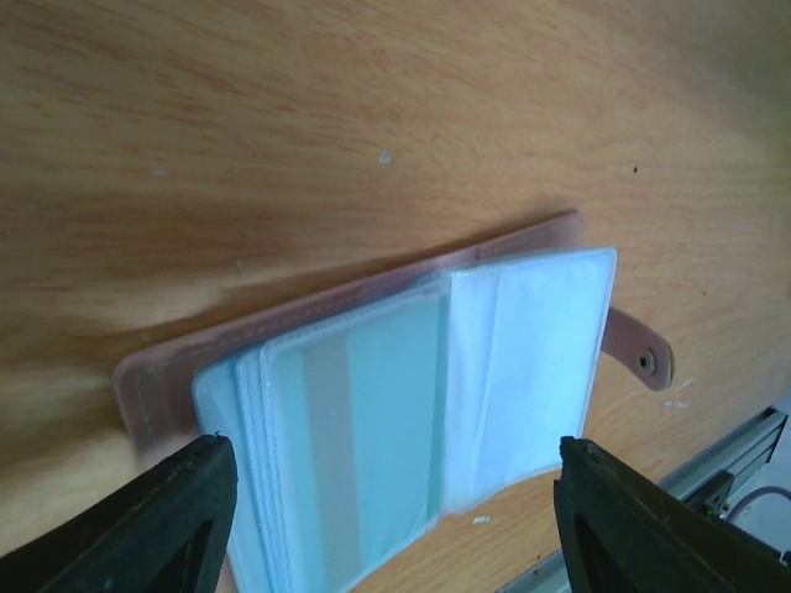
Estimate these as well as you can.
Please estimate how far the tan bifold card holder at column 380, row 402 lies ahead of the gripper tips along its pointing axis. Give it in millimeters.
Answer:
33
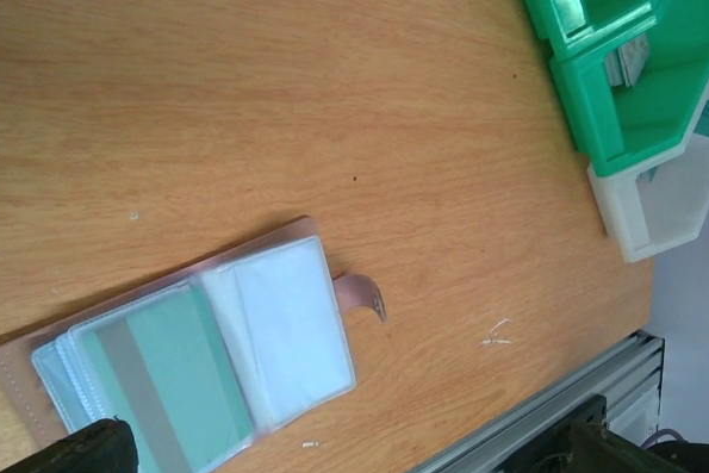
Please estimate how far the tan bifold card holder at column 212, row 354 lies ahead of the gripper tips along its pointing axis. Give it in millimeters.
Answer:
113
